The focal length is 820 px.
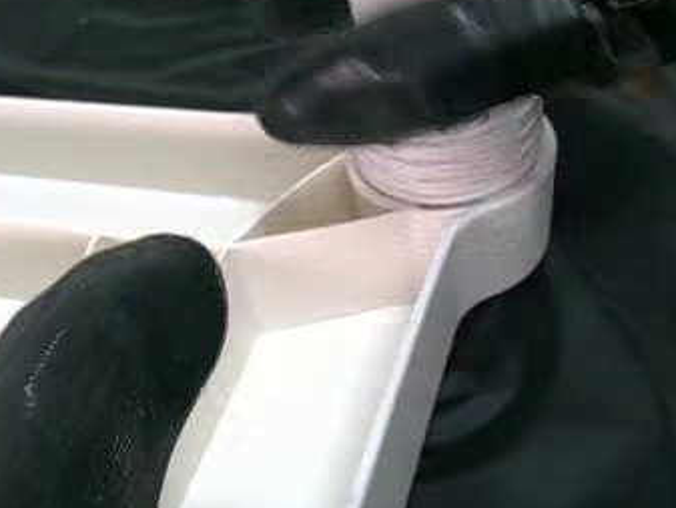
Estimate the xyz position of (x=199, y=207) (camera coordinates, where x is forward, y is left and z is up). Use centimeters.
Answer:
(24.6, 4.1, 1.4)

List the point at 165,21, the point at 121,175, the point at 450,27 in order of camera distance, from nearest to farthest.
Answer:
the point at 450,27 → the point at 121,175 → the point at 165,21

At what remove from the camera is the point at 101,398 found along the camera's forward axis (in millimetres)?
71

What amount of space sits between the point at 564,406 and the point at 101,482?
14.1cm

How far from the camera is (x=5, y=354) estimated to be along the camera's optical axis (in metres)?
0.071

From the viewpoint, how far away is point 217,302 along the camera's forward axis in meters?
0.100

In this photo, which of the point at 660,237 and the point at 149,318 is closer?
the point at 149,318

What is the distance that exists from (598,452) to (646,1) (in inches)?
3.90

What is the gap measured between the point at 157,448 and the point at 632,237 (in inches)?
6.83

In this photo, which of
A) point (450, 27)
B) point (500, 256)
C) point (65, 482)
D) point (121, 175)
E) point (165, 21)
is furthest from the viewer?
point (165, 21)

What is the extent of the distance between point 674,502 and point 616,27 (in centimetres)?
10.1

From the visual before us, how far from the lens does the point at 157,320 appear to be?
0.083m

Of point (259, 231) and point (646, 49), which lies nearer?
point (646, 49)

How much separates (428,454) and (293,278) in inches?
2.04

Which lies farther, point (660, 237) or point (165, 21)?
point (165, 21)

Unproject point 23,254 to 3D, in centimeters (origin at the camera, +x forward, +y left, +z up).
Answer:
(23.9, 9.0, 0.0)

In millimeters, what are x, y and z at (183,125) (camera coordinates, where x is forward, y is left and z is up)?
(240, 45, 38)

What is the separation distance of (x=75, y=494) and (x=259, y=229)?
0.479 ft

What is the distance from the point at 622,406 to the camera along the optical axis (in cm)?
18.7

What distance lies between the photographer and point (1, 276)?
0.804ft

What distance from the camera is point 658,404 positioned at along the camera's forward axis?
186mm

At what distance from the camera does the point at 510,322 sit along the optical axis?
0.210 metres

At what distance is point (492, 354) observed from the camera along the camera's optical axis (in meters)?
0.203
